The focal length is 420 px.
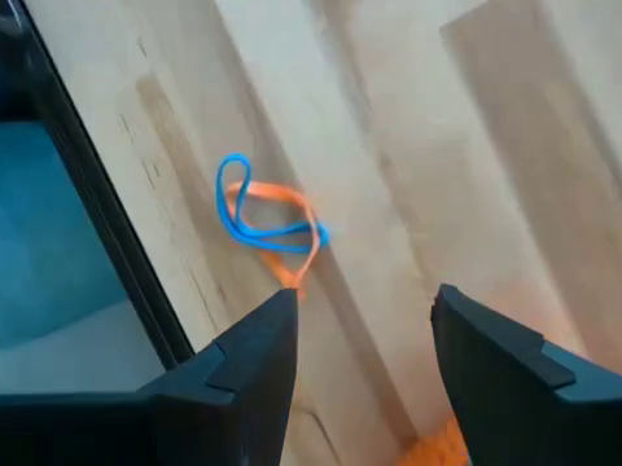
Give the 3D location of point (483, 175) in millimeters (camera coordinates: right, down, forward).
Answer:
(78, -26, 186)

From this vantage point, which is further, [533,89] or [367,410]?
[367,410]

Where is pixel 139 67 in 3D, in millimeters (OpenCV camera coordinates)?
(-88, -85, 220)

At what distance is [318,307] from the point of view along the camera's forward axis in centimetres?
21.3

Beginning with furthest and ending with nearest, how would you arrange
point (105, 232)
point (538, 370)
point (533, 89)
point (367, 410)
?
1. point (105, 232)
2. point (367, 410)
3. point (533, 89)
4. point (538, 370)

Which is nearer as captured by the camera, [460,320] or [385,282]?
[460,320]

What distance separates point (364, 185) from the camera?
200 millimetres

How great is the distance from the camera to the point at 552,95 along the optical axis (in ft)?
0.576

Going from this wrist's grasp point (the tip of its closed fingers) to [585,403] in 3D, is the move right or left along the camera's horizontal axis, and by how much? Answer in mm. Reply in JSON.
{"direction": "right", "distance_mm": 19}

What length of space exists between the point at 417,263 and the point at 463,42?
3.99 inches

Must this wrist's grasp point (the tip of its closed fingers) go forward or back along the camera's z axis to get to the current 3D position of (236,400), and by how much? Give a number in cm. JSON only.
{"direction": "back", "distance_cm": 5.3}

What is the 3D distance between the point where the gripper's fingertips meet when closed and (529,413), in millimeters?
51

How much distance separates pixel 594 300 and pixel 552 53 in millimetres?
110

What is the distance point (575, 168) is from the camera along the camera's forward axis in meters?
0.177

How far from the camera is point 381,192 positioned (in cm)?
19.8

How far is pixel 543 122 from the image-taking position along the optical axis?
0.178 metres

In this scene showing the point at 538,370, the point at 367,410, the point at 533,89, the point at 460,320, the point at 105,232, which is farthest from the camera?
the point at 105,232

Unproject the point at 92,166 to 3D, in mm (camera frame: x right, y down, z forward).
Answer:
(-118, -36, 233)

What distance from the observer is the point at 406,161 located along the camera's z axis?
194 mm

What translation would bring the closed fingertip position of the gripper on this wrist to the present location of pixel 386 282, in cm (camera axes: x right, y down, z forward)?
(2.1, 0.5, 9.5)

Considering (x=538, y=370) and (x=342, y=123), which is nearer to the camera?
(x=538, y=370)

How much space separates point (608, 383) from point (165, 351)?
222 millimetres

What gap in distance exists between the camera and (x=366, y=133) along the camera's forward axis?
197 millimetres

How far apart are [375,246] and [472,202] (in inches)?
1.93

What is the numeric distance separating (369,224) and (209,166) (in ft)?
0.285

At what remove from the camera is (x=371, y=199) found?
0.656 feet

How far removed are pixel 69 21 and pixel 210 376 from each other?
0.785ft
